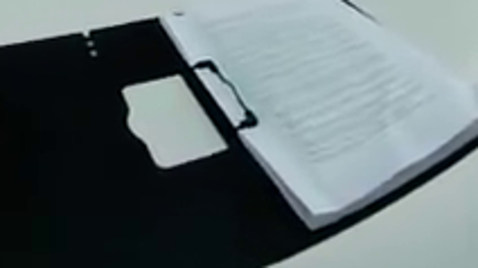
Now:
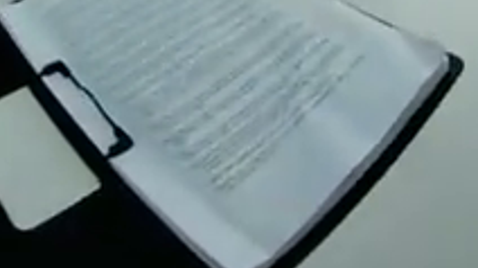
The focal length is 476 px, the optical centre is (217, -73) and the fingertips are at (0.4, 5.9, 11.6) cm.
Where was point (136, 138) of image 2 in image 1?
[261, 119]
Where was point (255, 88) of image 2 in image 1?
[354, 102]
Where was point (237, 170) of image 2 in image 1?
[329, 151]
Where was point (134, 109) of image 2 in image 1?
[261, 100]
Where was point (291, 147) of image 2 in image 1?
[371, 144]
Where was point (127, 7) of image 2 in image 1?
[266, 33]
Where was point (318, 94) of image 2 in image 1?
[399, 114]
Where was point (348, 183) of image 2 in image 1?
[405, 176]
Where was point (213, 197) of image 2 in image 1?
[308, 166]
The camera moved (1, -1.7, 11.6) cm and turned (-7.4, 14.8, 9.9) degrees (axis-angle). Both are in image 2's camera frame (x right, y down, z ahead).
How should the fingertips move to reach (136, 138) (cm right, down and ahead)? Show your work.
Same point in image 1: (261, 119)
Lens distortion: large, but it has little effect on this depth
With the camera's turn undone = (261, 119) rotated by (7.4, -14.8, -9.9) degrees = (165, 51)
Shift in y = 51 - 138 = -87 px
Pixels from centre = 51 - (-73) = 124 px
Depth = (focal length · move down - pixels from centre · move ahead) / shift = (476 · (-1.7) - 124 · 11.6) / (-87) = (-809.2 - 1438.4) / (-87) = -2247.6 / (-87) = 25.8 cm
Right of the camera ≈ -4.8 cm
Down from the camera ≈ 12.6 cm
From the fingertips = (right, down, depth) - fingertips = (-4.8, 12.6, 25.8) - (0.4, 5.9, 11.6) = (-5.2, 6.7, 14.2) cm
Between the fingers? no
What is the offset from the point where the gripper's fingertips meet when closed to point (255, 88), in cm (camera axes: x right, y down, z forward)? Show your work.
Same point in image 1: (354, 102)
Lens distortion: too large to triangulate
Depth ≈ 28.8 cm
Right of the camera ≈ 2.5 cm
Down from the camera ≈ 10.3 cm
From the fingertips = (right, down, depth) - fingertips = (2.5, 10.3, 28.8) - (0.4, 5.9, 11.6) = (2.1, 4.4, 17.2) cm
Between the fingers? no
